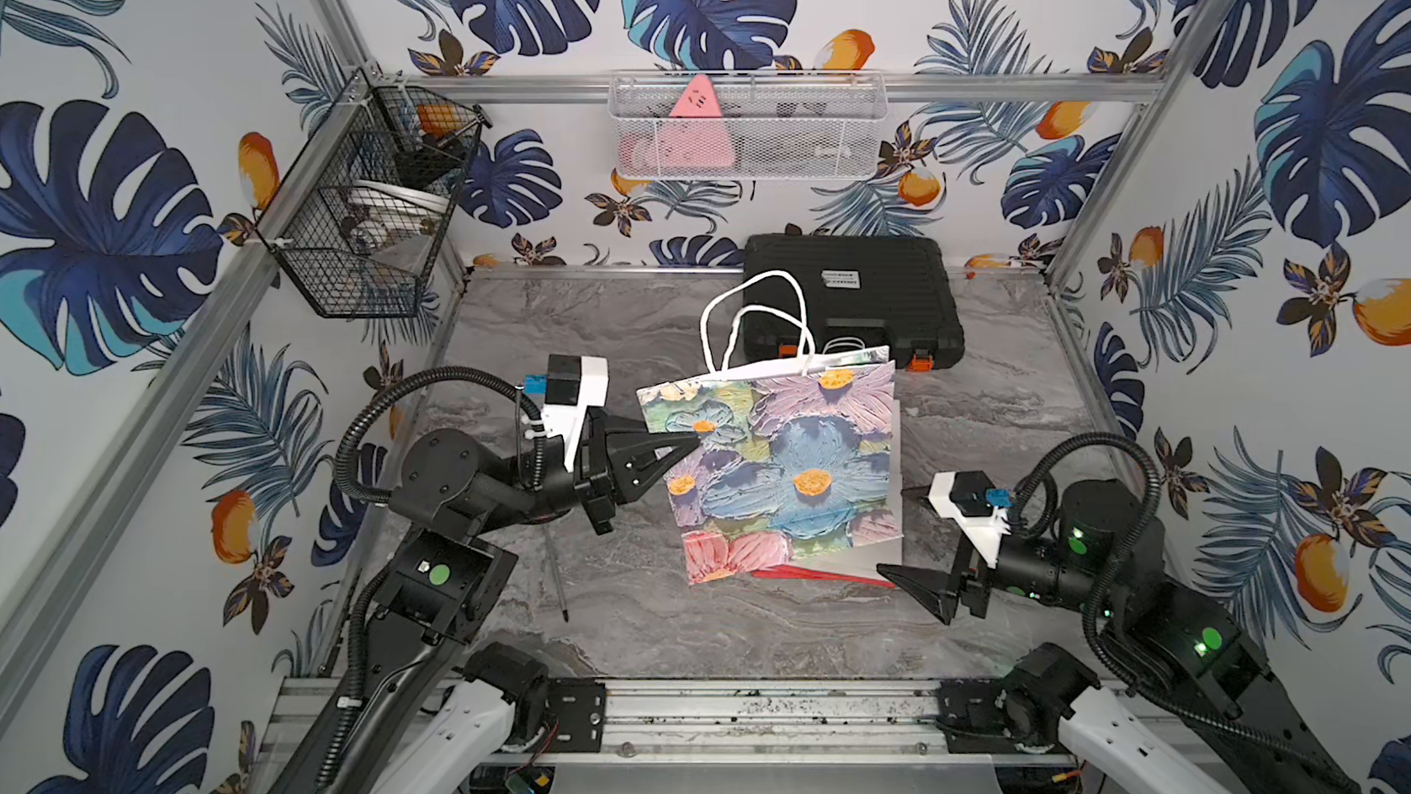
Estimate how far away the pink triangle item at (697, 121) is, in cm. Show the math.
Endpoints: (697, 74), (697, 168)
Physical size ≈ 13.3 cm
Size in pixels = 168 - 74 = 94 px
Focal length ≈ 630 px
Distance from the camera = focal length × physical size / size in pixels = 630 × 13.3 / 94 = 89.1 cm
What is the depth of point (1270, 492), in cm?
76.8
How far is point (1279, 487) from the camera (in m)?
0.759
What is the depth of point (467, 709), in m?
0.615
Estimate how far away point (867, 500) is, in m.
0.625
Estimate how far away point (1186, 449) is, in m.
0.917
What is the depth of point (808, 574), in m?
0.866
